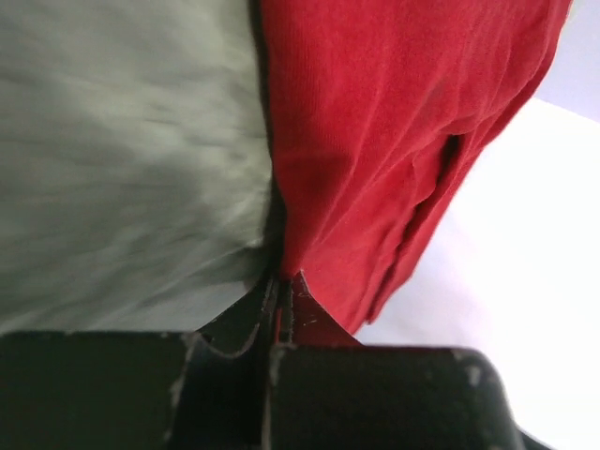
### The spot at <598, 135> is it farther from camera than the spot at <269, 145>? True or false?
True.

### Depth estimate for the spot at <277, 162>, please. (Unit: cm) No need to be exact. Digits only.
10

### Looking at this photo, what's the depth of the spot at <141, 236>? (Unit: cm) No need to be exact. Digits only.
8

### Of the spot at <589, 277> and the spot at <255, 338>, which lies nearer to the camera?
spot at <255, 338>

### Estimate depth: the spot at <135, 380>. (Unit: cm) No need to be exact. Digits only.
3

